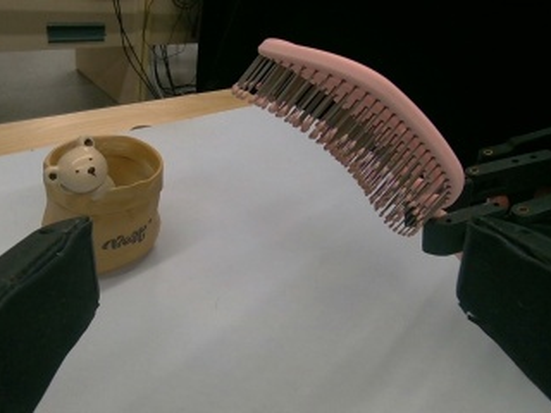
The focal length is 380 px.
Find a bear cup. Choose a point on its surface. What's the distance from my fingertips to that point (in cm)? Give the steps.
Where the fingertips would meet: pixel (269, 231), depth ~ 11.4 cm
Bear cup: pixel (104, 200), depth ~ 23.3 cm
Forward = object depth - fingertip depth = 23.3 - 11.4 = 11.9 cm
Right of the fingertips ~ -9.3 cm
Down from the fingertips ~ -1.1 cm
Distance = sqrt(forward**2 + right**2 + down**2) = sqrt(11.9**2 + (-9.3)**2 + (-1.1)**2) = 15.1 cm
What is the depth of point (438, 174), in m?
0.161
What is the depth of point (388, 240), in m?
0.384
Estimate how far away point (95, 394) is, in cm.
21.1
